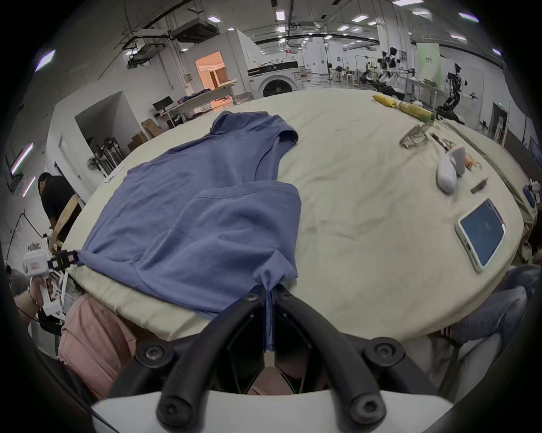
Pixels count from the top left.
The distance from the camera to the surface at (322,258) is 5.7 inches.
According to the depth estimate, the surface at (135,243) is 6.4 inches from the camera.
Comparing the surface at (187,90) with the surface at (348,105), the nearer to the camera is the surface at (348,105).
